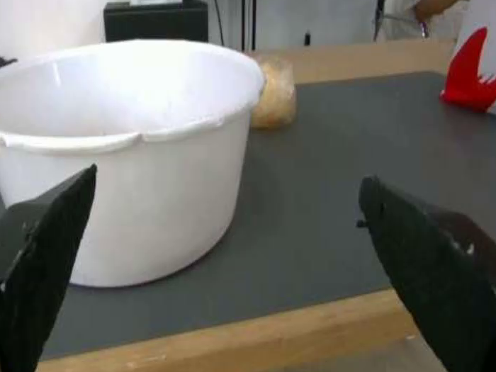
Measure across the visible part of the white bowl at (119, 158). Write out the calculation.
Actual size ≈ 21.8 cm
Edge pixels: (100, 44), (141, 283)
Size in the image = √((141 − 100)² + (283 − 44)²) = 242 px
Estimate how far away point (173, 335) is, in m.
0.214
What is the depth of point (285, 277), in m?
0.246
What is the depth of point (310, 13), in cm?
301.1
